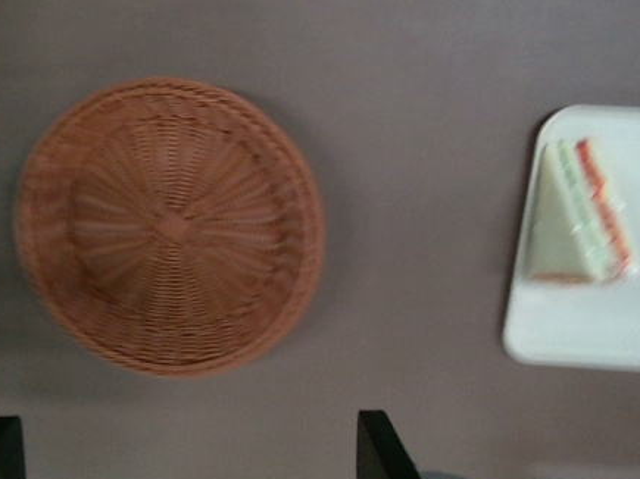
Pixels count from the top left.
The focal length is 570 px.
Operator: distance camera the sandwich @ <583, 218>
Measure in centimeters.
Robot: 56.1cm.
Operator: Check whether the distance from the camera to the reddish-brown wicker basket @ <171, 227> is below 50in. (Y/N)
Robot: Y.
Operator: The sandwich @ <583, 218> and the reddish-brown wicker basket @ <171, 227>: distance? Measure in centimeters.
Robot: 39.9cm.
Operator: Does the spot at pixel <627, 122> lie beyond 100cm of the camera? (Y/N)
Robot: N.
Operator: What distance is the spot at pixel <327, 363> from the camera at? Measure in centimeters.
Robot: 63.1cm.
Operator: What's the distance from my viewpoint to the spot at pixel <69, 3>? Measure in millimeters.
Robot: 517mm.
